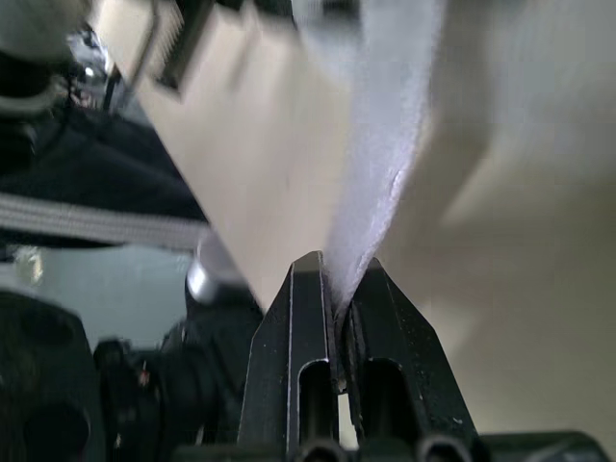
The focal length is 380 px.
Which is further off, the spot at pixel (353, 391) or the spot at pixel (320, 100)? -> the spot at pixel (320, 100)
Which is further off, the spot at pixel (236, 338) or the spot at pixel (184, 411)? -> the spot at pixel (236, 338)
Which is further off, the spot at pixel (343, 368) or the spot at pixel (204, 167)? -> the spot at pixel (204, 167)
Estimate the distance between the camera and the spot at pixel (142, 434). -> 214 mm
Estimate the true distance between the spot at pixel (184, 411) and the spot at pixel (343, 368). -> 210 mm
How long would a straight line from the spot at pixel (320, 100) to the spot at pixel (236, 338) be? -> 218 mm
